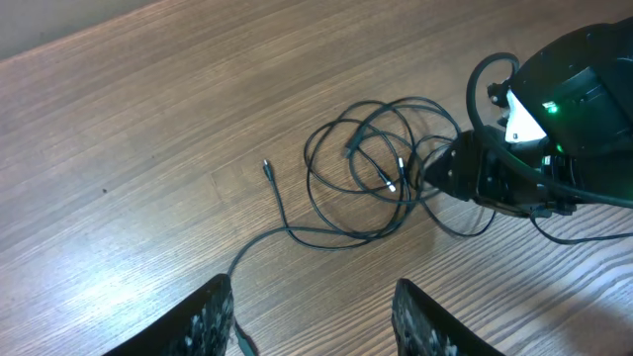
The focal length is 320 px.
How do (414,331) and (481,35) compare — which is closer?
(414,331)

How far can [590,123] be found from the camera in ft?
0.61

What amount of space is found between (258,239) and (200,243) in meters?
0.07

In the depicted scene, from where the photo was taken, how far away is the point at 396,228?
407mm

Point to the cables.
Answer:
(376, 173)

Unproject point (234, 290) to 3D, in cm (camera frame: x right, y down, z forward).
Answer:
(-9.8, 13.2, 38.1)

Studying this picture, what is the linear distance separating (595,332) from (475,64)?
0.38m

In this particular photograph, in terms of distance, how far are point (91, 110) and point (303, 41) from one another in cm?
30.8

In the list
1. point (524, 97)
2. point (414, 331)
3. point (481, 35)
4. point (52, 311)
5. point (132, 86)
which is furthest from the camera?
point (481, 35)

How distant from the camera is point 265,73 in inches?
17.87

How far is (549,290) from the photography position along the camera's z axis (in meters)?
0.40

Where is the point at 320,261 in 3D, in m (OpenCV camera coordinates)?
(0.004, 0.101, 0.393)

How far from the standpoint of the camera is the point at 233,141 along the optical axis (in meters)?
0.43

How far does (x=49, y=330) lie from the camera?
0.36 m

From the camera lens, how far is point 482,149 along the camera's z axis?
0.931ft

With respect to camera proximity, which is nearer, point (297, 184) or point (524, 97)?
point (524, 97)

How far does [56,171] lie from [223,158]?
0.21 m

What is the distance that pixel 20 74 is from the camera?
0.44m
